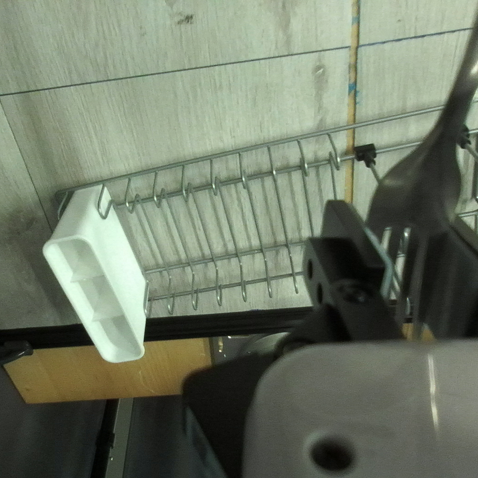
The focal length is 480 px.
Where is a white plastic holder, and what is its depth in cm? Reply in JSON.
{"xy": [87, 251], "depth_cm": 40.5}
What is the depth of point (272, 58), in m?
0.399
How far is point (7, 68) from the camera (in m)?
0.415
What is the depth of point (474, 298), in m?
0.121
